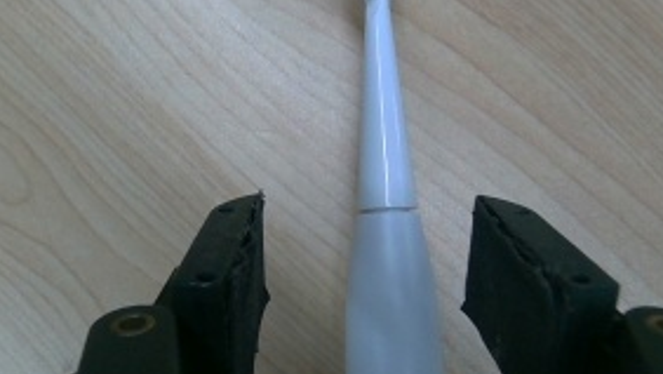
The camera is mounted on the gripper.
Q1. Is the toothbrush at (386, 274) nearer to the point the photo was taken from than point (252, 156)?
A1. yes

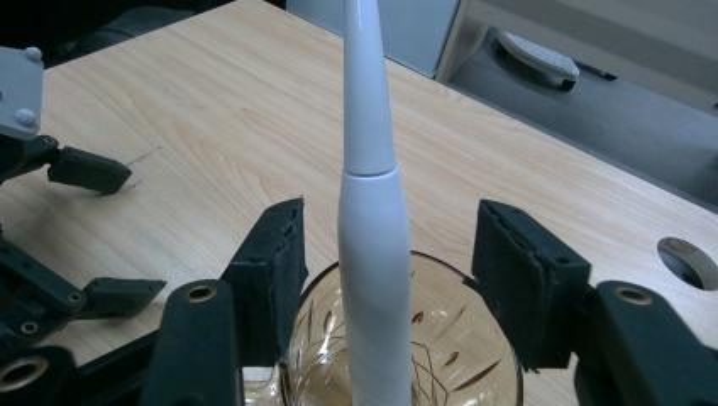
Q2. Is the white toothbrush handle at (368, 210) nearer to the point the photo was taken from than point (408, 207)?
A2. yes

